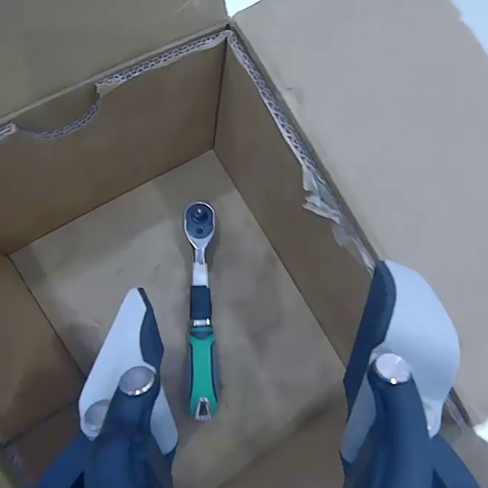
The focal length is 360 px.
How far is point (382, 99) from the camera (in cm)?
21.6
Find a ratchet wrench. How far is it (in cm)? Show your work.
Position in the image: (197, 316)
Opposite edges: (199, 201), (203, 421)
Apparent span = √((203 − 199)² + (421 − 201)²) = 220 px
True span ≈ 19.9 cm
Distance = focal length × true span / apparent span = 360 × 19.9 / 220 = 32.6 cm
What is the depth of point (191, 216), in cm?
33.5
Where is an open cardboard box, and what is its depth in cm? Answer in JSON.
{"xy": [404, 102], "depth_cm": 21.5}
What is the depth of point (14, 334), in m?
0.25
